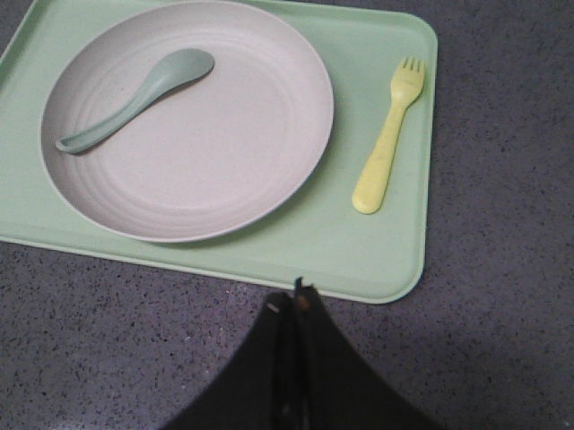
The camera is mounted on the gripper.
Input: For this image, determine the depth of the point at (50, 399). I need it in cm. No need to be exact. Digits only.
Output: 28
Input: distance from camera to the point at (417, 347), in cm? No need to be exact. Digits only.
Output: 29
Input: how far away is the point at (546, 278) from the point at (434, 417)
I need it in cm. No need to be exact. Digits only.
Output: 12
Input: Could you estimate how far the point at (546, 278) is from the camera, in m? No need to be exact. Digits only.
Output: 0.30
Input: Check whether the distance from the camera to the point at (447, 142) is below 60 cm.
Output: Yes
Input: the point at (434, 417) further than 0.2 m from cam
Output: Yes
